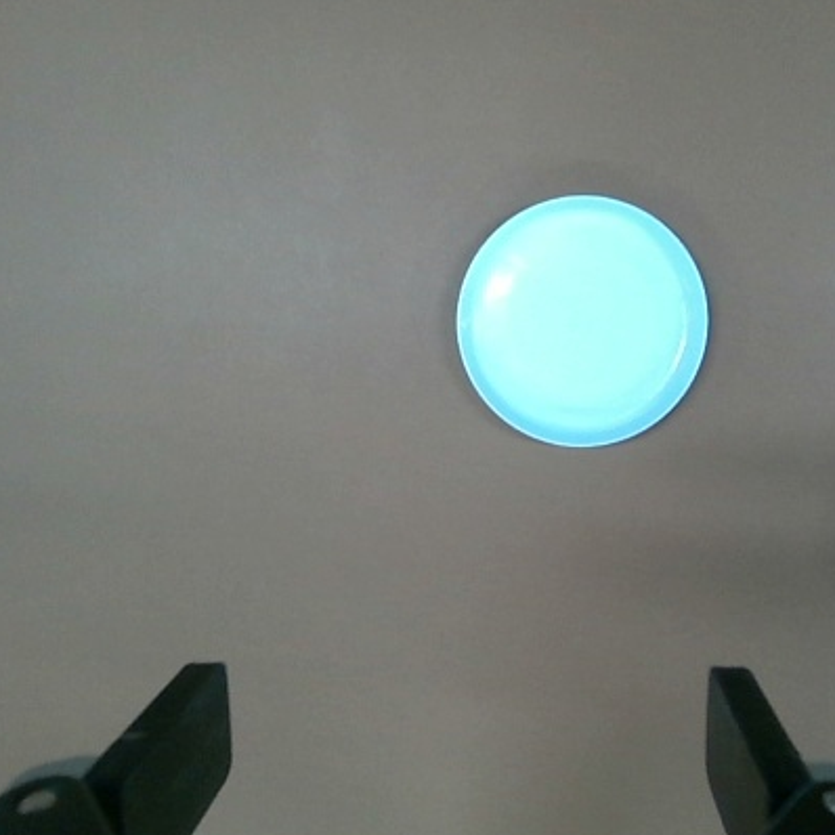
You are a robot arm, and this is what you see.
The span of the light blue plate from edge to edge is 0.185 m.
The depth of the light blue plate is 0.613 m.
